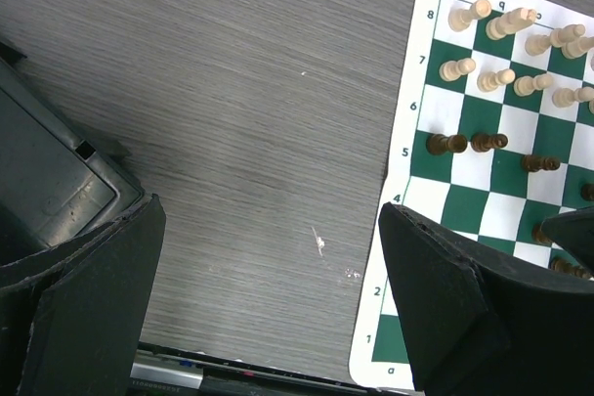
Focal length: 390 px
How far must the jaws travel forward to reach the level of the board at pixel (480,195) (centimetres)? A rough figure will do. 10cm.
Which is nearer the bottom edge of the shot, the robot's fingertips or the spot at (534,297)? The spot at (534,297).
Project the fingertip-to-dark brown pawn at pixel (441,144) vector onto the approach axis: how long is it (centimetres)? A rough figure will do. 11cm.
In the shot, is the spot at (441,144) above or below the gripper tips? Above.
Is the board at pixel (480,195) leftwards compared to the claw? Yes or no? No.
